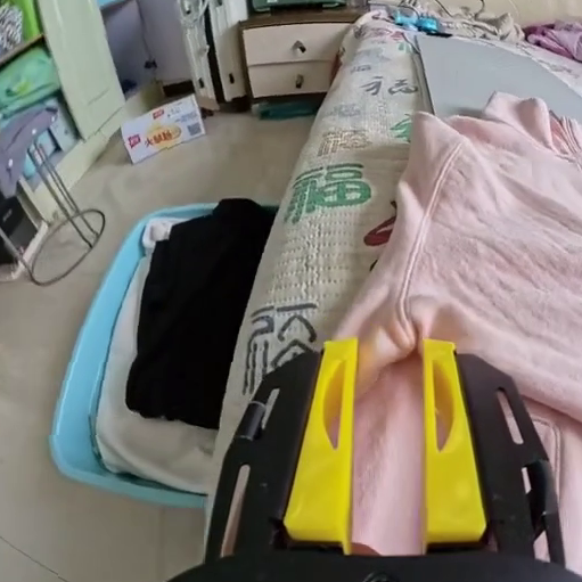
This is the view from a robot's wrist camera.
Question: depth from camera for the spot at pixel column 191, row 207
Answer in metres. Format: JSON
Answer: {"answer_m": 0.741}

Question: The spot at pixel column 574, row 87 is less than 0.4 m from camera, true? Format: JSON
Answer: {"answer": false}

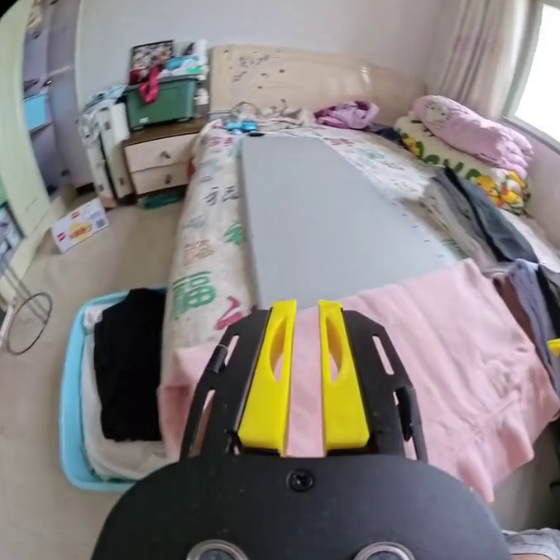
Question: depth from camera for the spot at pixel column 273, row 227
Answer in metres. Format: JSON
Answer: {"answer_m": 0.577}

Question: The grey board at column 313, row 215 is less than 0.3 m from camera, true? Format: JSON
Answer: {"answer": false}

